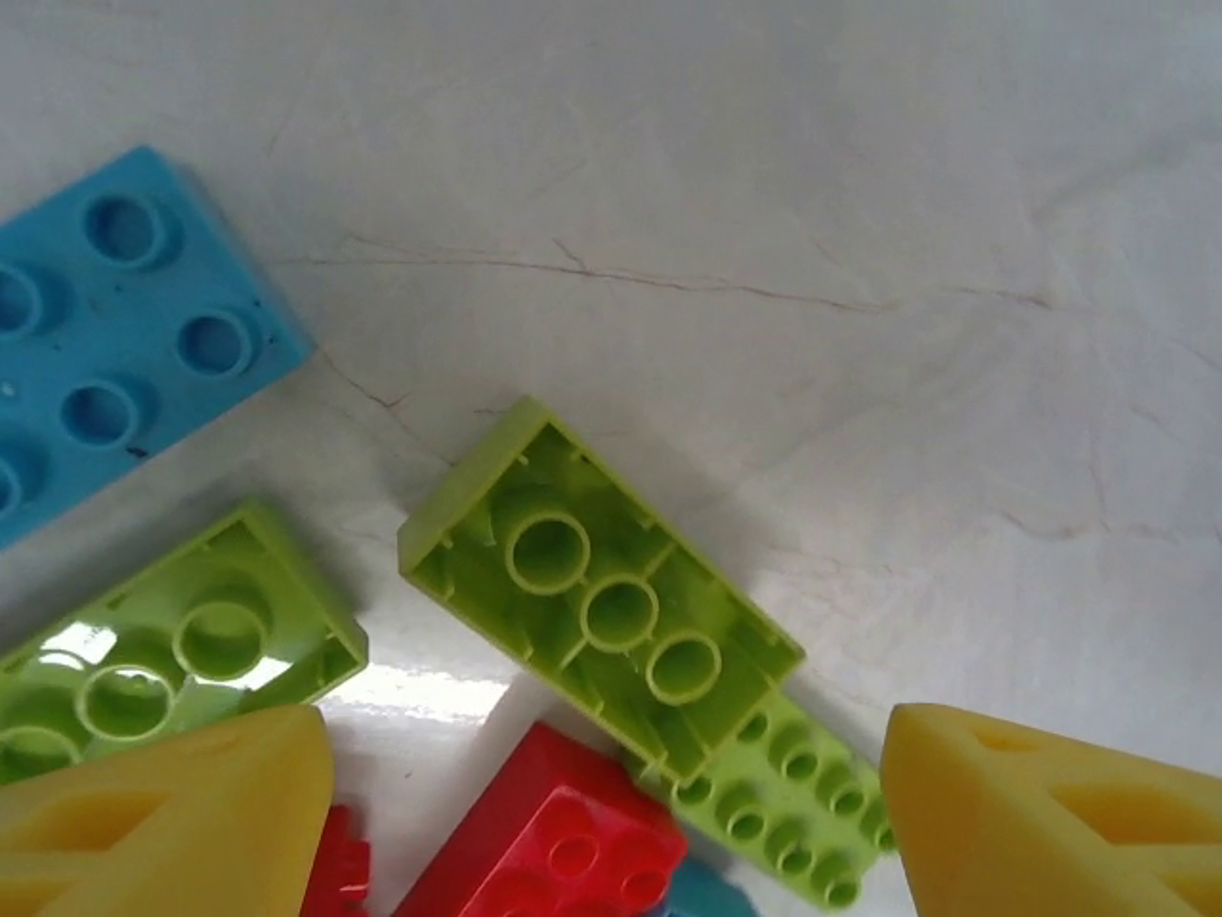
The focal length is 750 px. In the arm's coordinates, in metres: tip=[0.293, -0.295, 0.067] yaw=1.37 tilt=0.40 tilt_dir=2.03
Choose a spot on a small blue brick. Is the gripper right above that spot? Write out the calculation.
Small blue brick: at (142, 325)
Spot straight below the gripper: (549, 647)
Error right in the picture ≈ -0.051 m
Error up in the picture ≈ 0.052 m
Picture right, in the arm's axes = (cos(yaw), sin(yaw)) = (cos(1.37), sin(1.37)) = (0.199, 0.980)
Picture up, in the arm's axes = (-sin(yaw), cos(yaw)) = (-0.980, 0.199)
Move = error right · picture right + error up · picture up = -0.051 · (0.199, 0.980) + 0.052 · (-0.980, 0.199) = (-0.061, -0.040) m
Target = tip + move = (0.293, -0.295) + (-0.061, -0.040) = (0.232, -0.335) m
Length of the move = √((-0.061)² + (-0.040)²) = 0.073 m
Lined up (within 0.02 m)? 0.073 ≥ 0.02, so no
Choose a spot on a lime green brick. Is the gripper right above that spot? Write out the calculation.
Lime green brick: at (531, 543)
Spot straight below the gripper: (549, 647)
Error right in the picture ≈ -0.001 m
Error up in the picture ≈ 0.016 m
Picture right, in the arm's axes = (cos(yaw), sin(yaw)) = (cos(1.37), sin(1.37)) = (0.199, 0.980)
Picture up, in the arm's axes = (-sin(yaw), cos(yaw)) = (-0.980, 0.199)
Move = error right · picture right + error up · picture up = -0.001 · (0.199, 0.980) + 0.016 · (-0.980, 0.199) = (-0.016, 0.002) m
Target = tip + move = (0.293, -0.295) + (-0.016, 0.002) = (0.277, -0.293) m
Length of the move = √((-0.016)² + 0.002²) = 0.016 m
Lined up (within 0.02 m)? 0.016 < 0.02, so yes
